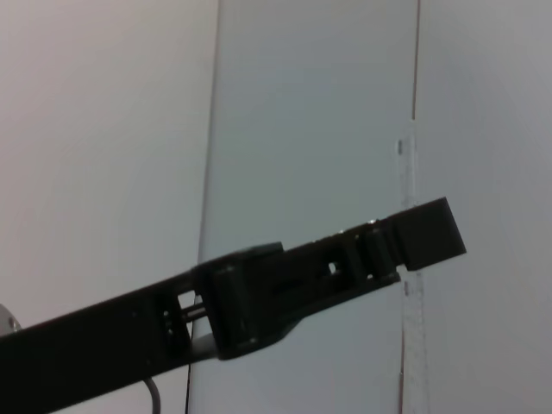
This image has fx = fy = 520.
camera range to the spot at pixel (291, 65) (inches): 25.0
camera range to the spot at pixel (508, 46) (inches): 17.3
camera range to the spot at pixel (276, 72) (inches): 25.7
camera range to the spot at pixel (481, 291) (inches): 17.0
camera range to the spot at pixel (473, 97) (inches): 17.9
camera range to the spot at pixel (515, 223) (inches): 16.4
